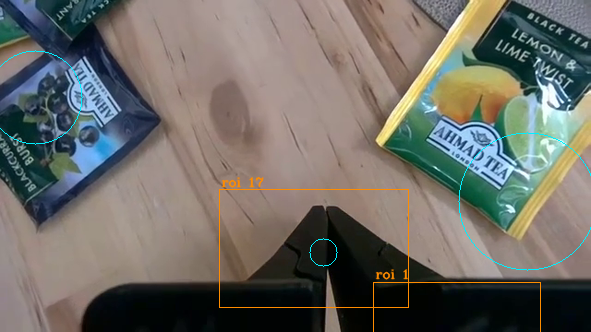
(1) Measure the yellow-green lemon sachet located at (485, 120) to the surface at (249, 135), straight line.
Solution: I get 9.1 centimetres.
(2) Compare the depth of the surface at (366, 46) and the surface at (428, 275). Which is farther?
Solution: The surface at (366, 46) is the farther one.
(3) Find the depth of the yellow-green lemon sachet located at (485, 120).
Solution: Around 11.1 centimetres.
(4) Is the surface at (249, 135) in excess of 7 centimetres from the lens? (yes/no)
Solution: yes
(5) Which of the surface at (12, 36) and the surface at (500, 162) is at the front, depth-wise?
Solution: The surface at (500, 162) is nearer.
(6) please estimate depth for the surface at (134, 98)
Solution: Around 12.8 centimetres.
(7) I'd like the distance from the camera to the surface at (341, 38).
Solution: 12.4 centimetres or so.
